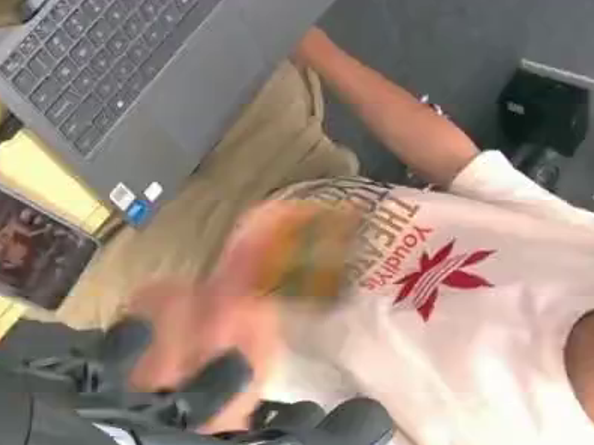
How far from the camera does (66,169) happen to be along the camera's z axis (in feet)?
1.711

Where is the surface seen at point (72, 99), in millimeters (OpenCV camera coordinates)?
(-171, -94, 487)

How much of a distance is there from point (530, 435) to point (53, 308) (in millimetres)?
473

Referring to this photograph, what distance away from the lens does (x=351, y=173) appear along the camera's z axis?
1042 mm

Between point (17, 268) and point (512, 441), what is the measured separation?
1.624 feet

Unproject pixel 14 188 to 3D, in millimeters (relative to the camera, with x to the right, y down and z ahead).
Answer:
(-219, -27, 488)

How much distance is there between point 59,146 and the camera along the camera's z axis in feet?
1.618

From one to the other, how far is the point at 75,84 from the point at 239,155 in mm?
425

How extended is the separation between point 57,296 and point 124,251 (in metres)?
0.240

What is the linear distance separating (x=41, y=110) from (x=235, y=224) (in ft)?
1.491

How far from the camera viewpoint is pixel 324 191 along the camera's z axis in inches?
36.34

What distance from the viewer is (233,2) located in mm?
576

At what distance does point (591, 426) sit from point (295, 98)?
0.568m

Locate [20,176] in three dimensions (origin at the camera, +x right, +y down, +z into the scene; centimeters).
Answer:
(-21.5, -3.6, 49.0)

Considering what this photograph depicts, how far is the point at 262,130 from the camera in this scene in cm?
91.3

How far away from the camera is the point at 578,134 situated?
2.974 meters

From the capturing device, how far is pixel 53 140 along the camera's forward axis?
48.7cm

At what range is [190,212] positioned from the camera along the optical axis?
2.852ft
